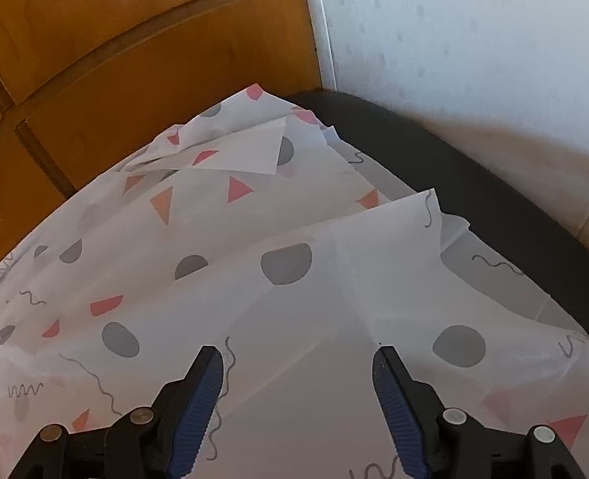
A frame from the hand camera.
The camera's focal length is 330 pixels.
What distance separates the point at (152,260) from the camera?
The depth is 27 centimetres.

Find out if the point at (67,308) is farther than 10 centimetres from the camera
yes

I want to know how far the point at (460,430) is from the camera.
It's roughly 6 centimetres from the lens.

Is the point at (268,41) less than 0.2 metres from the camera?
no

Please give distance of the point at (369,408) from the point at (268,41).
~43 centimetres

